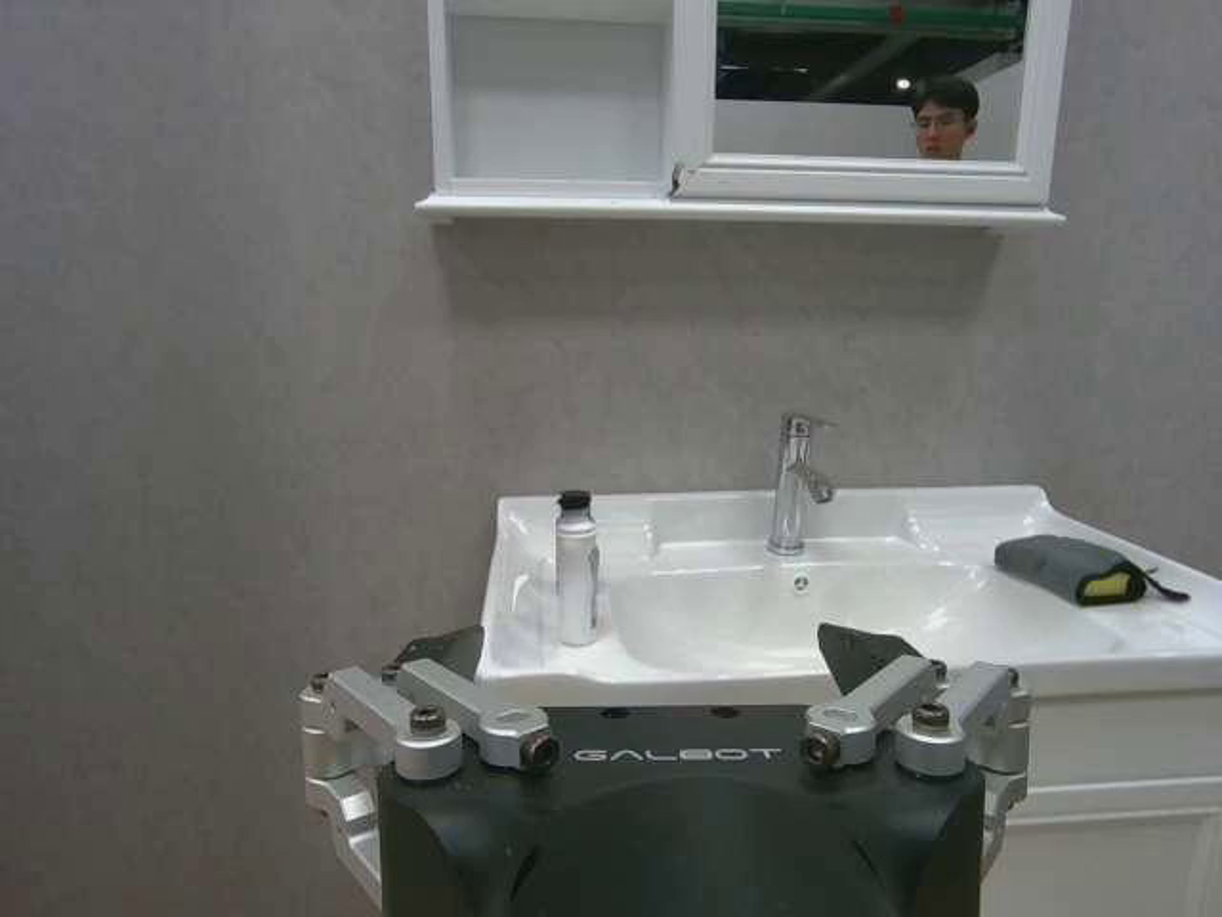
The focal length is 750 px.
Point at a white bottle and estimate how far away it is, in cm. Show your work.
Location: (575, 526)
Opposite edges: (577, 491), (577, 644)
Span in the image = 644 − 491 = 153 px
Real span ≈ 15.1 cm
Depth = focal length × real span / span in the image = 750 × 15.1 / 153 = 74.0 cm
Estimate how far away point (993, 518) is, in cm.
109.8
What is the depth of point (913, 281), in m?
1.058
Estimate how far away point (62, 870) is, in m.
1.120
